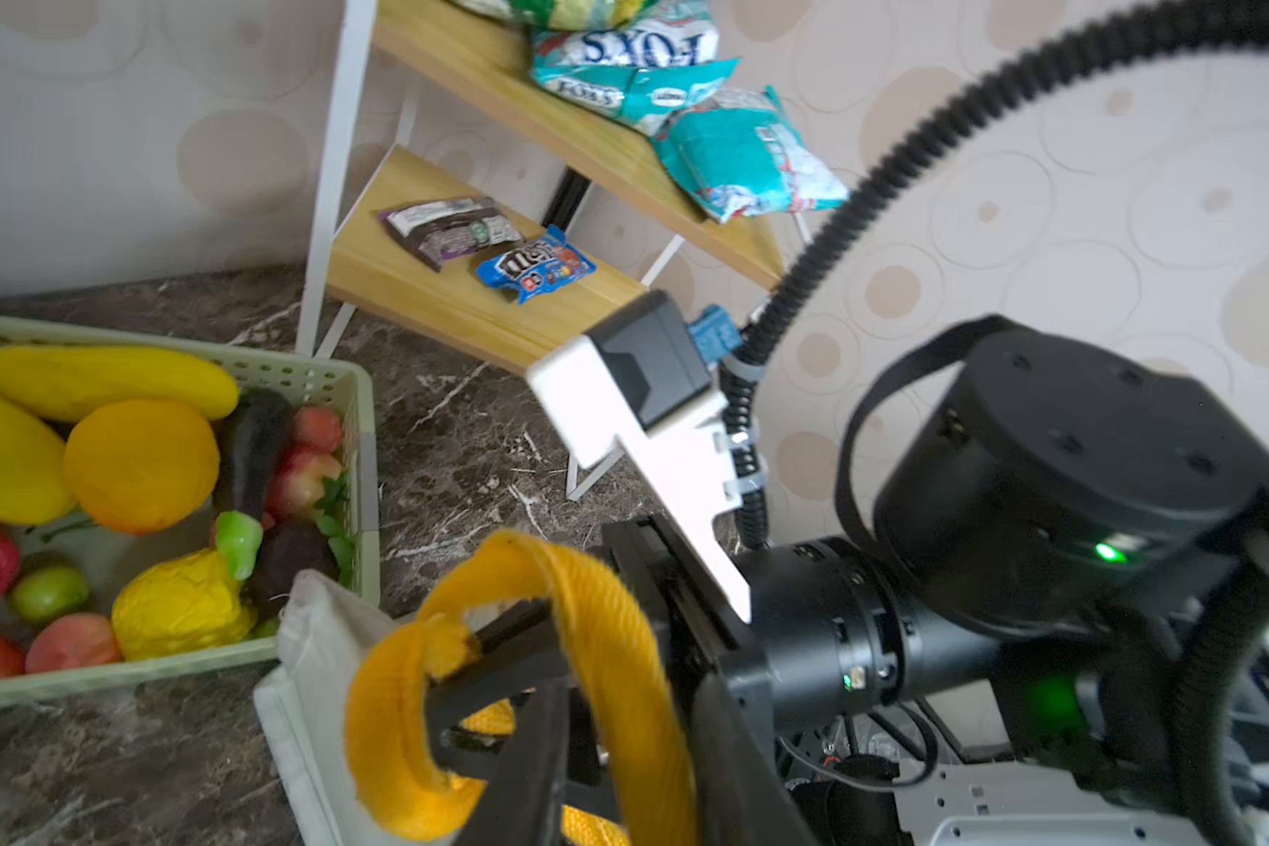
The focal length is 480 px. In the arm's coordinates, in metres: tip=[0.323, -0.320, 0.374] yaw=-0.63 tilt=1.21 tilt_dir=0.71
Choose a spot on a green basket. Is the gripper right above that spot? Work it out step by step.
Green basket: pixel (106, 554)
Spot straight below the gripper: (355, 817)
Offset right in the picture ≈ -0.199 m
Offset up in the picture ≈ 0.131 m
Picture right, in the arm's axes = (cos(yaw), sin(yaw)) = (cos(-0.63), sin(-0.63)) = (0.808, -0.589)
Picture up, in the arm's axes = (-sin(yaw), cos(yaw)) = (0.589, 0.808)
Move = offset right · picture right + offset up · picture up = -0.199 · (0.808, -0.589) + 0.131 · (0.589, 0.808) = (-0.084, 0.223) m
Target = tip + move = (0.323, -0.320) + (-0.084, 0.223) = (0.239, -0.097) m
Distance to move = √((-0.084)² + 0.223²) = 0.238 m
Lined up (within 0.02 m)? 0.238 ≥ 0.02, so no
